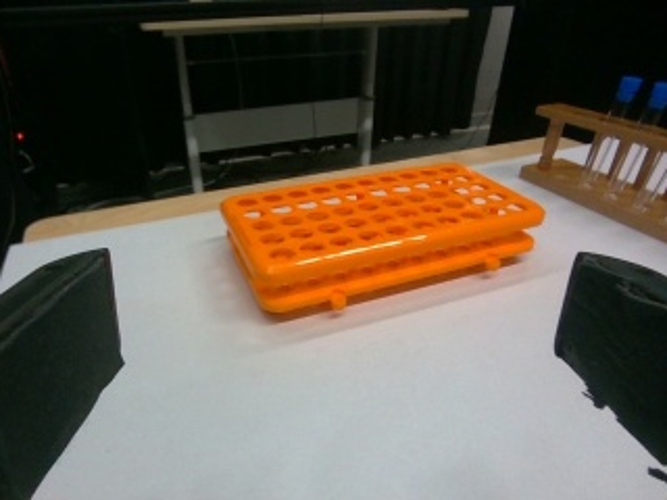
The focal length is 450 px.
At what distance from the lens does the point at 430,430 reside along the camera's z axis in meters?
0.250

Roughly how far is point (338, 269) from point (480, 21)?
2.670 m

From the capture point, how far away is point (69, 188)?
1929 mm

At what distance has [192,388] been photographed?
0.872 feet

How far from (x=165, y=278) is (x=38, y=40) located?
177.2 cm

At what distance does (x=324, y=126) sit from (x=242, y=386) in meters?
1.819

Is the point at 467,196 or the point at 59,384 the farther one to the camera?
the point at 467,196

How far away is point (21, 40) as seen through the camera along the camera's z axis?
164.1 centimetres

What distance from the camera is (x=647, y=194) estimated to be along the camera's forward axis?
488 mm

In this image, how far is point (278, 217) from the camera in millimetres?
355

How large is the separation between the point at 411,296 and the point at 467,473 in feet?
0.476

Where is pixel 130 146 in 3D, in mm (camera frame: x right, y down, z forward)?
(-748, -380, 1603)

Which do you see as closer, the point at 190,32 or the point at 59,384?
the point at 59,384

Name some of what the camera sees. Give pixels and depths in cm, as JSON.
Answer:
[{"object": "orange rack", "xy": [384, 232], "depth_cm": 33.9}]

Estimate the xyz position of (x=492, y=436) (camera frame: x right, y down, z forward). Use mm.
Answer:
(84, 100, 248)

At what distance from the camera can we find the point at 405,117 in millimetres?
2596

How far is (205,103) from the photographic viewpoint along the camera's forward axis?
1937mm

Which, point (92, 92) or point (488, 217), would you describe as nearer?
point (488, 217)
